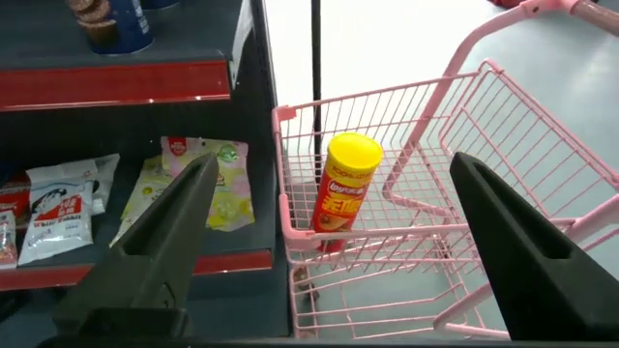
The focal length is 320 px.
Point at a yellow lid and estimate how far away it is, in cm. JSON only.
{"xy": [355, 152], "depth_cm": 39.8}
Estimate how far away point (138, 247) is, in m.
0.080
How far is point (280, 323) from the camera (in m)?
0.926
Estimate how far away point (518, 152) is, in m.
1.607
